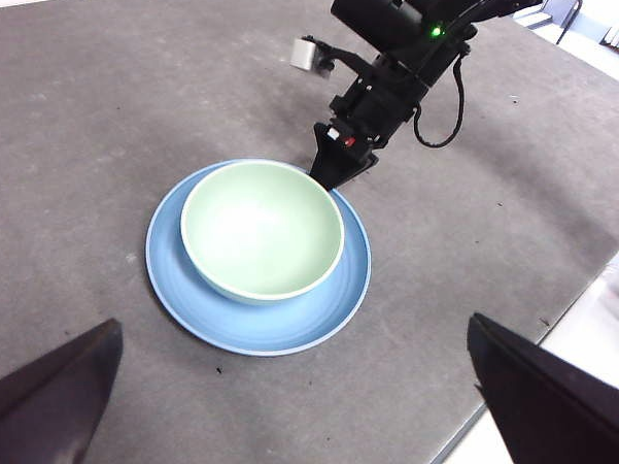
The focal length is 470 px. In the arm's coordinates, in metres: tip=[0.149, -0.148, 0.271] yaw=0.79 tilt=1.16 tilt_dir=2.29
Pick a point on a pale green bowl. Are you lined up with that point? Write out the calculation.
Pale green bowl: pixel (263, 229)
Going straight down, the gripper lands: below the picture
Gap right in the picture: about -0.001 m
Gap up in the picture: about 0.251 m
Picture right, in the arm's axes = (cos(yaw), sin(yaw)) = (cos(0.79), sin(0.79)) = (0.704, 0.710)
Picture up, in the arm's axes = (-sin(yaw), cos(yaw)) = (-0.710, 0.704)
Move = gap right * picture right + gap up * picture up = -0.001 * (0.704, 0.710) + 0.251 * (-0.710, 0.704) = (-0.179, 0.176) m
New position = tip + move = (0.149, -0.148) + (-0.179, 0.176) = (-0.030, 0.028) m
Distance to move = sqrt((-0.179)^2 + 0.176^2) = 0.251 m
Lined up (within 0.02 m)? 0.251 >= 0.02, so no
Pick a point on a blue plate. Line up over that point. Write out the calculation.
Blue plate: pixel (287, 327)
Going straight down, the gripper lands: below the picture
Gap right in the picture: about 0.027 m
Gap up in the picture: about 0.155 m
Picture right, in the arm's axes = (cos(yaw), sin(yaw)) = (cos(0.79), sin(0.79)) = (0.704, 0.710)
Picture up, in the arm's axes = (-sin(yaw), cos(yaw)) = (-0.710, 0.704)
Move = gap right * picture right + gap up * picture up = 0.027 * (0.704, 0.710) + 0.155 * (-0.710, 0.704) = (-0.091, 0.128) m
New position = tip + move = (0.149, -0.148) + (-0.091, 0.128) = (0.058, -0.020) m
Distance to move = sqrt((-0.091)^2 + 0.128^2) = 0.157 m
Already lined up (within 0.02 m)? 0.157 >= 0.02, so no
